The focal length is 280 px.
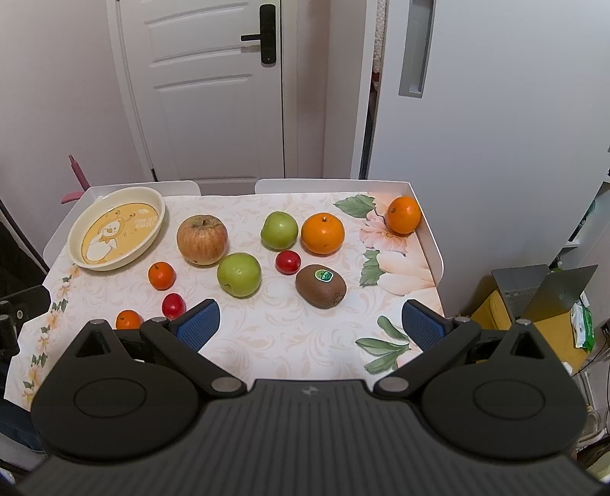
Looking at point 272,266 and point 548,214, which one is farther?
point 548,214

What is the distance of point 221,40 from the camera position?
3.151 ft

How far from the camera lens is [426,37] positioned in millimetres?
356

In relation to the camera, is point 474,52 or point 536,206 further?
point 536,206

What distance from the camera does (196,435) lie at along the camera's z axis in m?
0.040

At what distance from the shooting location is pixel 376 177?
563 mm

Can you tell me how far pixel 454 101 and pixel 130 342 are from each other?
1.859 feet

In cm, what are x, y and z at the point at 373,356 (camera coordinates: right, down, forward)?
(7.4, 13.6, 29.7)

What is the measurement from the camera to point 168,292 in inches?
13.76

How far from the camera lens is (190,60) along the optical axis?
1013 millimetres

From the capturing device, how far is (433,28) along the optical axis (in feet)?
1.117

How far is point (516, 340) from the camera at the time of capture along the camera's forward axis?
66 mm

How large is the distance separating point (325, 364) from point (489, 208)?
595 mm

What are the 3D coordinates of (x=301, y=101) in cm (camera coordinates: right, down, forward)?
(-3.2, -61.2, 118.8)

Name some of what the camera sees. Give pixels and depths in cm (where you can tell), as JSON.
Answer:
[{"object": "laptop", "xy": [534, 290]}, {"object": "big red-yellow apple", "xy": [201, 239], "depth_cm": 34.6}, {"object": "kiwi", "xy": [321, 285], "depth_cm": 32.7}, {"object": "table", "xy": [435, 260], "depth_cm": 37.0}]

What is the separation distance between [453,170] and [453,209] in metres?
0.116

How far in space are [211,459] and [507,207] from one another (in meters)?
0.808

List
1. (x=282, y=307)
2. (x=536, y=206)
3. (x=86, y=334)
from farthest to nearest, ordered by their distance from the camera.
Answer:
1. (x=536, y=206)
2. (x=282, y=307)
3. (x=86, y=334)
